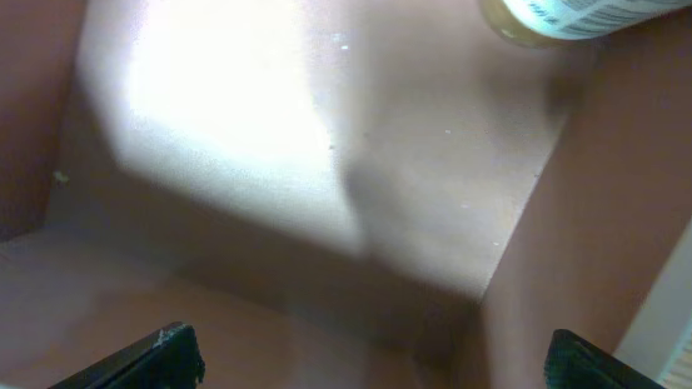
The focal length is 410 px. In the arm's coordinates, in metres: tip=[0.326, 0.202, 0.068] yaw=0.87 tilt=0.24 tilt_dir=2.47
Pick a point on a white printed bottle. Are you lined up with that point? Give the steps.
White printed bottle: pixel (541, 18)
Where the gripper would land: (368, 259)
Error right in the picture ≈ 0.052 m
Error up in the picture ≈ 0.087 m
Picture right, in the arm's axes = (cos(yaw), sin(yaw)) = (cos(0.87), sin(0.87)) = (0.645, 0.764)
Picture up, in the arm's axes = (-sin(yaw), cos(yaw)) = (-0.764, 0.645)
Move = error right × picture right + error up × picture up = 0.052 × (0.645, 0.764) + 0.087 × (-0.764, 0.645) = (-0.033, 0.096) m
Goal = tip + move = (0.326, 0.202) + (-0.033, 0.096) = (0.293, 0.298) m
Length of the move = √((-0.033)² + 0.096²) = 0.102 m
Lined up (within 0.02 m)? 0.102 ≥ 0.02, so no
